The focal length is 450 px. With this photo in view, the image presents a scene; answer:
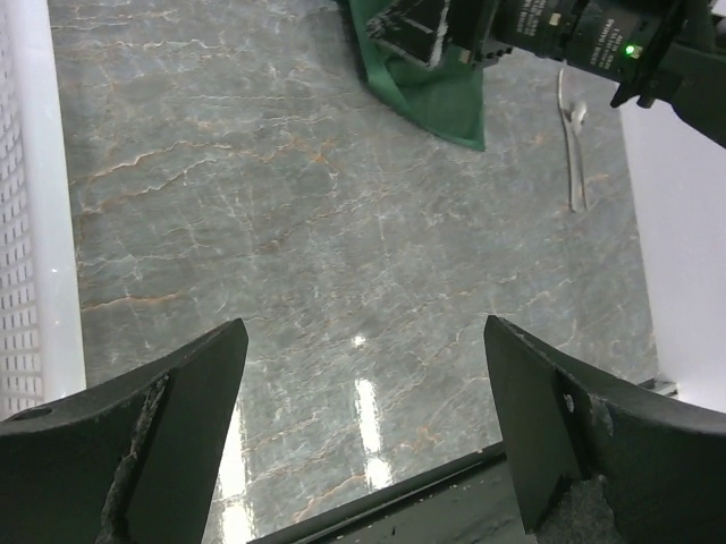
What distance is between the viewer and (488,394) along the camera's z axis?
48.4 centimetres

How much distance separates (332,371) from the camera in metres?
0.376

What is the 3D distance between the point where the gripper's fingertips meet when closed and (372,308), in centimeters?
25.9

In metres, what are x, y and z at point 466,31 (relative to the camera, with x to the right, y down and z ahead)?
(0.072, -0.180, 0.327)

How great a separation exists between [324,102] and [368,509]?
0.363 m

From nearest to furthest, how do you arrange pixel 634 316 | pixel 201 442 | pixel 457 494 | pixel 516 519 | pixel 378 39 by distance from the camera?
pixel 201 442 → pixel 378 39 → pixel 457 494 → pixel 516 519 → pixel 634 316

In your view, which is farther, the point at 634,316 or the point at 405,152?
the point at 634,316

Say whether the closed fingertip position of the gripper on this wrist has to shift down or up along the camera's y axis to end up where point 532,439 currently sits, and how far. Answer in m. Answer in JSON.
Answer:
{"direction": "down", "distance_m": 0.021}

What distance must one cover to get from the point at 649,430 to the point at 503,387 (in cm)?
6.8

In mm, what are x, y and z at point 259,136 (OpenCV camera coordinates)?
(-90, -113, 363)

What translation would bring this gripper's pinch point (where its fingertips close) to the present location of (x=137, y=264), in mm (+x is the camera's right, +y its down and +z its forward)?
(-155, -25, 150)

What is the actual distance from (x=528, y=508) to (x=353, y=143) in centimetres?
36.2

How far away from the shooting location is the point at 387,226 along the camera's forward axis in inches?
16.95

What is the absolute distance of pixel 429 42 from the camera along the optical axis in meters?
0.333

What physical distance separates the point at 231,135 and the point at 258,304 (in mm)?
135

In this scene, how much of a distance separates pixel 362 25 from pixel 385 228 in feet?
0.618

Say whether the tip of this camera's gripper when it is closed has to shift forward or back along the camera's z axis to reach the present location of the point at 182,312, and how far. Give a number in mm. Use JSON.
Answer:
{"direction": "forward", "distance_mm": 162}

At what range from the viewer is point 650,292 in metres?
0.752

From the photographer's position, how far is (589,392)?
0.284ft

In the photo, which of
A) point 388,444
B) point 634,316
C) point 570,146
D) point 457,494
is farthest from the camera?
point 634,316

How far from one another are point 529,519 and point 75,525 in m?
0.096

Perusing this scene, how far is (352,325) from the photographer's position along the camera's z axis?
1.291 feet

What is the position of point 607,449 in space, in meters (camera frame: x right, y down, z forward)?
(0.040, 0.029, 0.073)

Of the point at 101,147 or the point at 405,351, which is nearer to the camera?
the point at 101,147

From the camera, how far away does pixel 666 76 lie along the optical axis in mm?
266

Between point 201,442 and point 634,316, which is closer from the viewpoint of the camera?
point 201,442

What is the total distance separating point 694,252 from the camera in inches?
28.20
